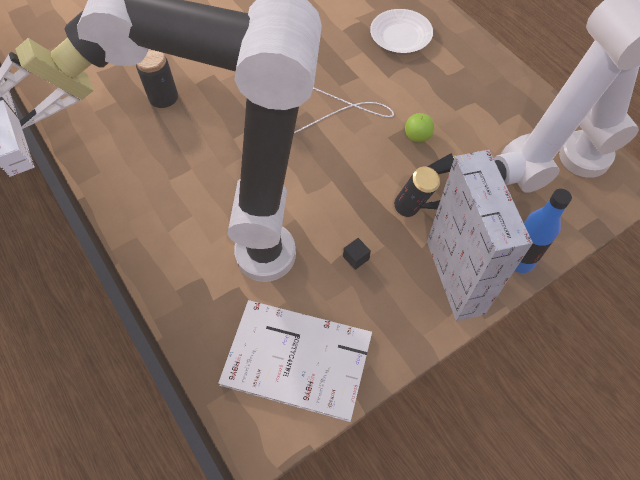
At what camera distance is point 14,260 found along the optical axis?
6.874ft

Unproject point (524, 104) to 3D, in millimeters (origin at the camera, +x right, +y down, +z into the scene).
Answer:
(477, -316, 1342)

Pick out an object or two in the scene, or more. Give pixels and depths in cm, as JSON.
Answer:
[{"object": "block", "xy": [356, 253], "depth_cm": 111.4}, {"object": "plate", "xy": [401, 30], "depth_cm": 145.6}]

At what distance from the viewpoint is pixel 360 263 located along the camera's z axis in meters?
1.131

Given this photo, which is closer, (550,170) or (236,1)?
(550,170)

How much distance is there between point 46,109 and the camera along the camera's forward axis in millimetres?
870

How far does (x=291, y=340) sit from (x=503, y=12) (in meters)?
2.271

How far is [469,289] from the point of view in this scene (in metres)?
0.977

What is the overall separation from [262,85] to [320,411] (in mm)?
581

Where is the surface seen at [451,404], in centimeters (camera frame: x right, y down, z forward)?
(42.0, 52.5, 183.8)

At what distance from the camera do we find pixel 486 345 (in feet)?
6.335

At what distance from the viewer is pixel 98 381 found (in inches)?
74.03

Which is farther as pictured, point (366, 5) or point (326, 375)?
point (366, 5)

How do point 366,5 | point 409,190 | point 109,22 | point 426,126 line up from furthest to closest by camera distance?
point 366,5, point 426,126, point 409,190, point 109,22

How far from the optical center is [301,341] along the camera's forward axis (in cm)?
105.2

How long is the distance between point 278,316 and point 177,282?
0.217 meters

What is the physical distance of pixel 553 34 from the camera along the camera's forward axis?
8.654 feet

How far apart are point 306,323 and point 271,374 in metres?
0.114
